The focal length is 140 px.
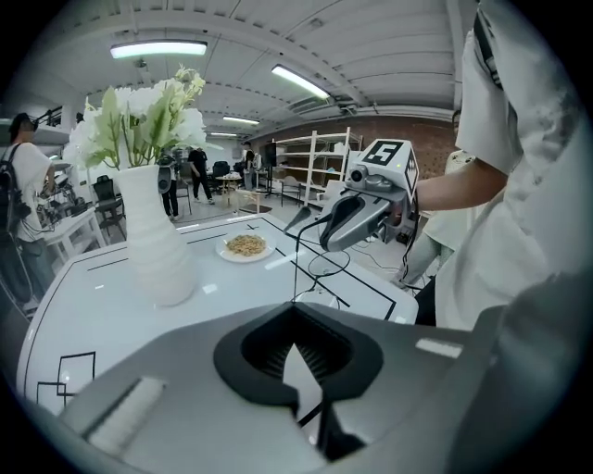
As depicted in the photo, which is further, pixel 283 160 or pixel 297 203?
pixel 283 160

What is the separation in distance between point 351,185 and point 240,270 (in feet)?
0.864

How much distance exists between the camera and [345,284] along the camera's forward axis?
26.5 cm

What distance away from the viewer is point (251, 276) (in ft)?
0.863

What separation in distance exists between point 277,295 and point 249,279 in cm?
6.6

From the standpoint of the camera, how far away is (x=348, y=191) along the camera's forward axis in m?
0.218

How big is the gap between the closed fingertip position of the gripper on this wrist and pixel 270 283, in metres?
0.155

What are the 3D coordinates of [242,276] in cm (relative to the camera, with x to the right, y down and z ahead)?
(-9.7, 8.5, 25.9)

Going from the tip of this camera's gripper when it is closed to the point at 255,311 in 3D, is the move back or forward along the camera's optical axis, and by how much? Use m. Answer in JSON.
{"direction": "back", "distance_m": 0.021}

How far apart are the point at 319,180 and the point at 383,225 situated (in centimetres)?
383.8

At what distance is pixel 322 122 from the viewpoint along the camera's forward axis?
3410 mm

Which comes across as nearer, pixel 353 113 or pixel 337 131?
pixel 353 113

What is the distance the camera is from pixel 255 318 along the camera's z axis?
0.079 m

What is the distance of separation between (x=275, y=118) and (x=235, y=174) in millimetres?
2581

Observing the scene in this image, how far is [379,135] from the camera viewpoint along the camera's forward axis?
248.1cm

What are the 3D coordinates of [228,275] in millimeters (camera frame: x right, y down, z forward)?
(-125, 84, 256)

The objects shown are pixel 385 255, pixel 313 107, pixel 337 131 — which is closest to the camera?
pixel 385 255

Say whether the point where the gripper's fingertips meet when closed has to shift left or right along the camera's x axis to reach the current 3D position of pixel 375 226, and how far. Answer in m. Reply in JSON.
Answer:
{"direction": "right", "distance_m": 0.103}

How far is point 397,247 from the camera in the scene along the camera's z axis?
7.185 feet

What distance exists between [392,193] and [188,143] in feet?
0.866

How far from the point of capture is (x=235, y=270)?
0.271 meters

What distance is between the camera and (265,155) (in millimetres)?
3900

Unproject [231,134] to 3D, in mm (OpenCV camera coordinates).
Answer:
(-2132, -3486, 4088)

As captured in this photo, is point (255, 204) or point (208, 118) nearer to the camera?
point (255, 204)

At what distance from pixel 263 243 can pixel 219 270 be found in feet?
0.436

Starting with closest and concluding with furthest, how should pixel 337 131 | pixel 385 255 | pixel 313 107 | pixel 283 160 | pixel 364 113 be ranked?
pixel 385 255 < pixel 364 113 < pixel 313 107 < pixel 337 131 < pixel 283 160

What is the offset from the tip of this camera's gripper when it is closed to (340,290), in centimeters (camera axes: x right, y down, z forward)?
(8.6, 5.7, 14.0)
